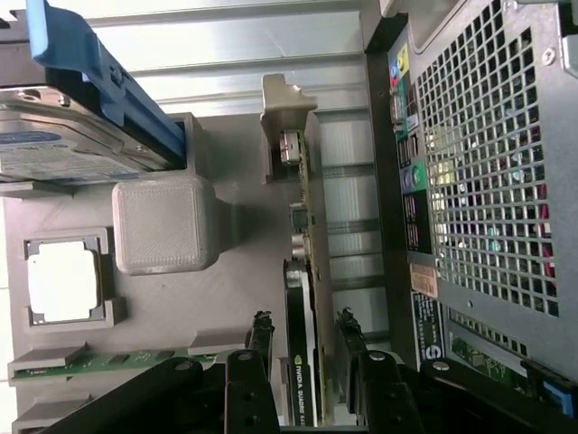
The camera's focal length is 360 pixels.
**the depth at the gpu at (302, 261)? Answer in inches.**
6.9 inches

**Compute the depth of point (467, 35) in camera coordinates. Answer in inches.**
5.7 inches

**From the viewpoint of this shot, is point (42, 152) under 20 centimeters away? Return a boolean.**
true

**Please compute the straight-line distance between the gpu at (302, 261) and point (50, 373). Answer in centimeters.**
17.2 centimeters

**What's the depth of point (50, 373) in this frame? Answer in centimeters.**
21.3 centimeters

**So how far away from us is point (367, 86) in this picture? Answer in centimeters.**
24.1 centimeters

